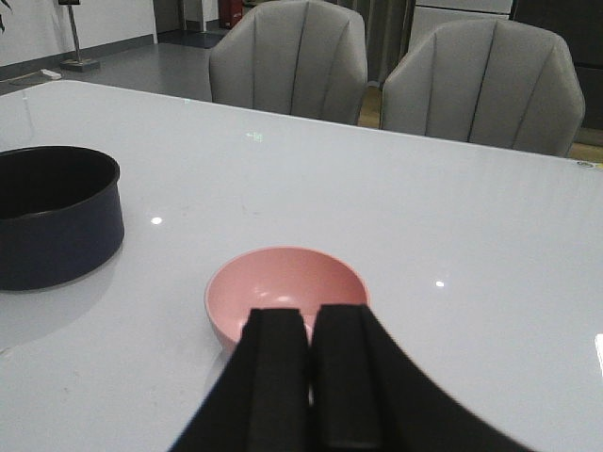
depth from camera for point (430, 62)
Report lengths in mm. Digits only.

1224

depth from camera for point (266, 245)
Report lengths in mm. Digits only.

543

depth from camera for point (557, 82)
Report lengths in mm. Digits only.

1106

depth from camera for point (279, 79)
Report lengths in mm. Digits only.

1419

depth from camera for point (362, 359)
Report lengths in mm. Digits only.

91

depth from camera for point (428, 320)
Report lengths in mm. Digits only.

446

